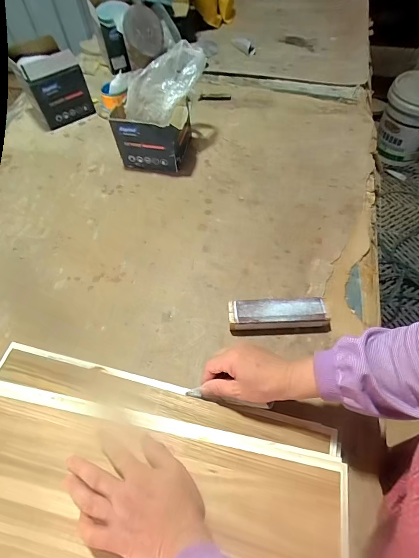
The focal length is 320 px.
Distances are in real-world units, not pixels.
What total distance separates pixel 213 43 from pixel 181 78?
1.439 feet

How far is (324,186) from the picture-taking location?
68.7 cm

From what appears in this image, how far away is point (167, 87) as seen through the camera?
2.106 feet

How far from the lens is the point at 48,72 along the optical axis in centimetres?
68.9

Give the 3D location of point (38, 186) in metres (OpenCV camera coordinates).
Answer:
(-0.369, -0.200, 0.694)

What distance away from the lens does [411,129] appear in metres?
1.617

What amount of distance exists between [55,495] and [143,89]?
69.4 centimetres

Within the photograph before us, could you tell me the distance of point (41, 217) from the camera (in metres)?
0.650

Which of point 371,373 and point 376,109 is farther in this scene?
point 376,109

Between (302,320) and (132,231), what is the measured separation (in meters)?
0.356

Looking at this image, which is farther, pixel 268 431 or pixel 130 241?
pixel 130 241

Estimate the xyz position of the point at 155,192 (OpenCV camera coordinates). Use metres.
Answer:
(-0.113, -0.182, 0.677)

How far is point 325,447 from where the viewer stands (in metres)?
0.392

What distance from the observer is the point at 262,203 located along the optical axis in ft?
2.165

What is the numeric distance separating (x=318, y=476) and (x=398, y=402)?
129 mm

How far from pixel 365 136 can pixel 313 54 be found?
0.358 metres

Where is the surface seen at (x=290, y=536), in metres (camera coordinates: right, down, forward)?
(0.084, 0.271, 0.338)

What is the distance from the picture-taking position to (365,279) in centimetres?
56.7

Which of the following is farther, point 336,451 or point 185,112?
point 185,112

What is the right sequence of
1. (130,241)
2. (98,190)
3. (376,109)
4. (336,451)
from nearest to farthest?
(336,451)
(130,241)
(98,190)
(376,109)

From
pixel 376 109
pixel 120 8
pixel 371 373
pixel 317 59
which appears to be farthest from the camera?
pixel 376 109

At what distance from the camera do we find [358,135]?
771mm

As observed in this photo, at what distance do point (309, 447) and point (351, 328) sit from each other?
8.05 inches
